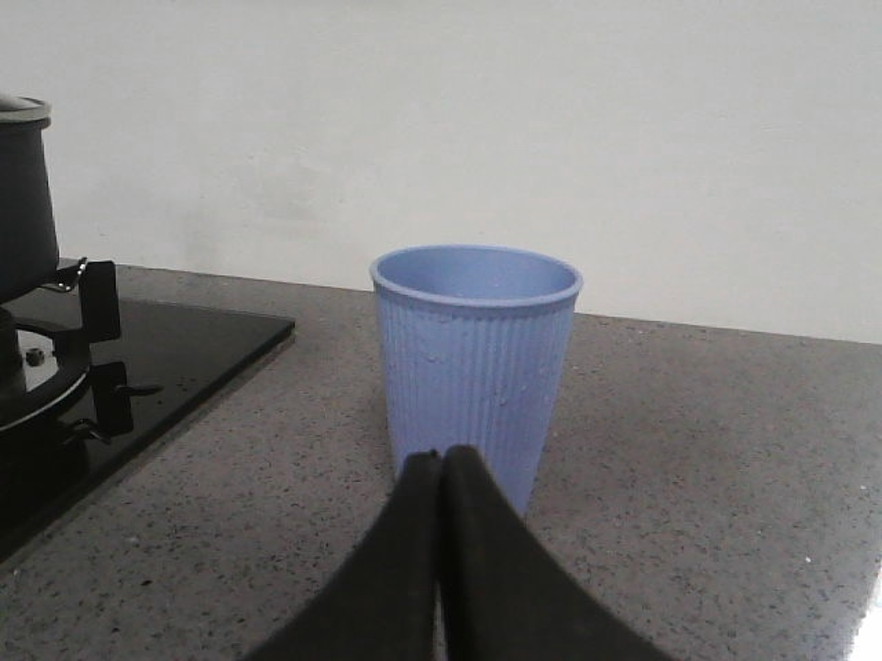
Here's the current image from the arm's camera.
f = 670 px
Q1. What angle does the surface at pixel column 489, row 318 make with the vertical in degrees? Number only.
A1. 8

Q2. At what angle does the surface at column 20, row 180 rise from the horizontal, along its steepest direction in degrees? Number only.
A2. 87

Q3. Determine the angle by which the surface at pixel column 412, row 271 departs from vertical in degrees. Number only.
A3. 23

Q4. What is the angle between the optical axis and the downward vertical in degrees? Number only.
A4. 69

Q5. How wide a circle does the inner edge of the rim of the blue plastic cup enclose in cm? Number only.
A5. 7.9

